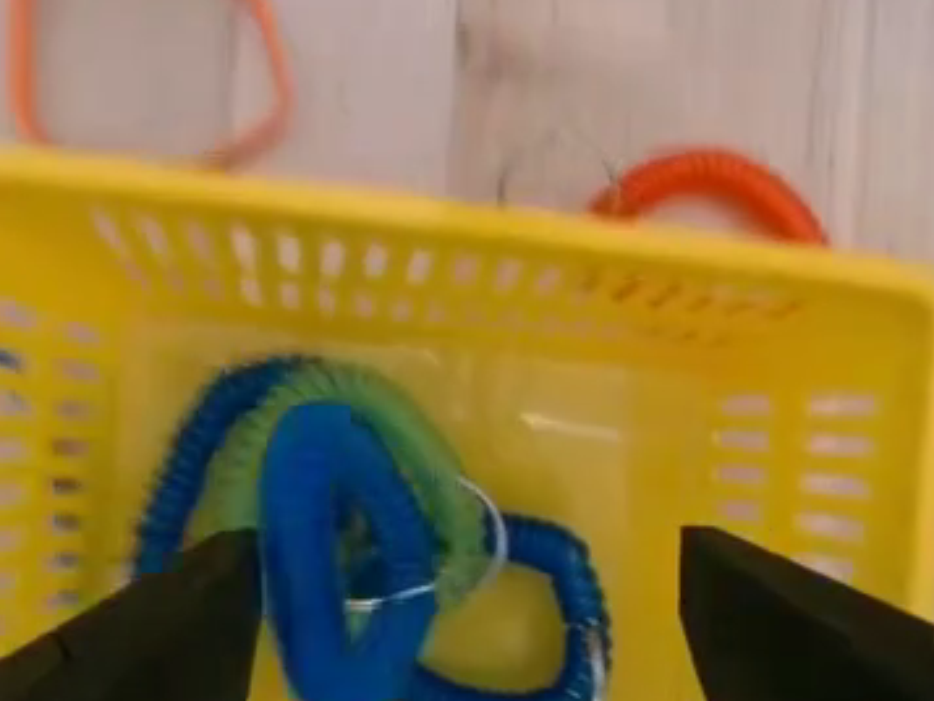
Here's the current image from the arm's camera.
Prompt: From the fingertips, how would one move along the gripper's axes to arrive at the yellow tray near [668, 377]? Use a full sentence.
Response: From the current fingertip position, the yellow tray is reached by moving 0.047 m right, 0.003 m up and 0.078 m forward.

